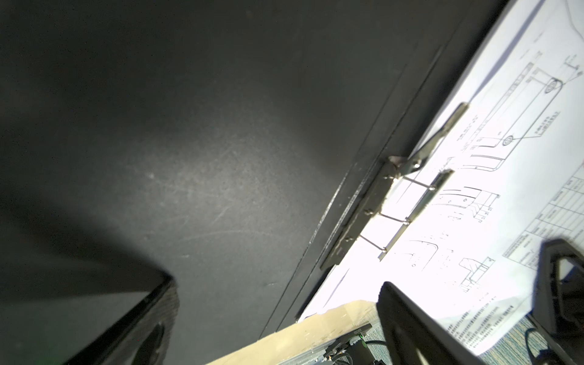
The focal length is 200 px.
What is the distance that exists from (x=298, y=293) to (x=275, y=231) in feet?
0.318

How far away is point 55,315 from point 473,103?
207mm

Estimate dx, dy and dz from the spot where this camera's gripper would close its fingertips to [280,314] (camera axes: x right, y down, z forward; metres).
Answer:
(-0.003, 0.065, 0.091)

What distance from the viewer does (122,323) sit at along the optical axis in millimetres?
68

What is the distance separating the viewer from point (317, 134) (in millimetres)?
79

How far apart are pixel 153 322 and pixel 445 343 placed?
9.9cm

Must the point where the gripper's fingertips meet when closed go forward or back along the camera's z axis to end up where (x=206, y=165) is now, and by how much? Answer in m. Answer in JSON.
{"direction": "back", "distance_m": 0.027}

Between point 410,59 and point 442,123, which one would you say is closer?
point 410,59

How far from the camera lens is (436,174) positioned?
13.3 cm

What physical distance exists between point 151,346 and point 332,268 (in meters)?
0.128

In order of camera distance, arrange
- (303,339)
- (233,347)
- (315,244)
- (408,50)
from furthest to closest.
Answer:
(303,339)
(233,347)
(315,244)
(408,50)

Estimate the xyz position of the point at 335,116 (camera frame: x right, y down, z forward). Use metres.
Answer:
(0.019, -0.022, 0.078)

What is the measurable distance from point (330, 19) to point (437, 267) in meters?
0.263

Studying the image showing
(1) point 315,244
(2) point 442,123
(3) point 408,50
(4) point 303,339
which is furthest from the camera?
(4) point 303,339

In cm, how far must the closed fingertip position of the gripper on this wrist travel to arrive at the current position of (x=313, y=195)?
4.7

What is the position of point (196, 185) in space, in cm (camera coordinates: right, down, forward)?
(-3.0, 0.2, 6.9)

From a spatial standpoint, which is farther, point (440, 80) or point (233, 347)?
point (233, 347)

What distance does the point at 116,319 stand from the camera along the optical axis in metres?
0.092

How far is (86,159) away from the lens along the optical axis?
0.051 metres

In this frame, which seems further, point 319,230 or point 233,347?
point 233,347

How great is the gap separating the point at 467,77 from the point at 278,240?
11.7 centimetres

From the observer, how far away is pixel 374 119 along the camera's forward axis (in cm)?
8.9

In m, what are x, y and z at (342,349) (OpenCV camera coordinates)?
(0.149, 0.405, 0.516)

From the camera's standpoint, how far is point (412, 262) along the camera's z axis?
0.705 feet

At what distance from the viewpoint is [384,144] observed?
10.3cm

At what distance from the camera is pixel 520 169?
17.4 centimetres

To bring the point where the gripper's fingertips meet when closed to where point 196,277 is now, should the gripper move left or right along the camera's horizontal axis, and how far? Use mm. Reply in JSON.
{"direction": "left", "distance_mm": 42}
